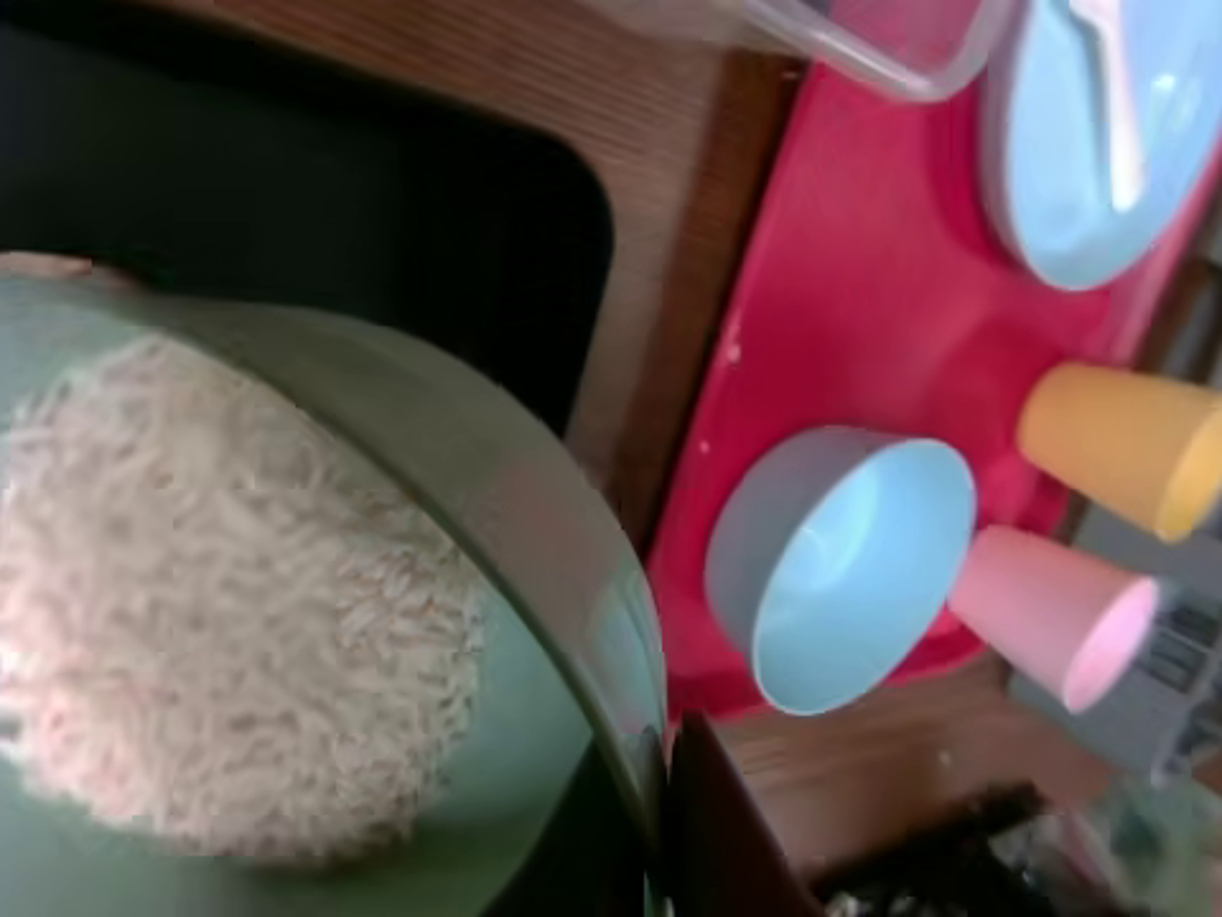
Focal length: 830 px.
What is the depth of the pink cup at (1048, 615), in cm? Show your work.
True size ≈ 6.4 cm
Edge pixels: (1024, 671), (1076, 552)
Size in the image = √((1076 - 1024)² + (671 - 552)²) = 130 px
Depth = focal length × true size / size in the image = 830 × 6.4 / 130 = 40.9 cm
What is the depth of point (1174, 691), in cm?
50.2
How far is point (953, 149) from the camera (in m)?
0.318
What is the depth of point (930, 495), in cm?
34.1
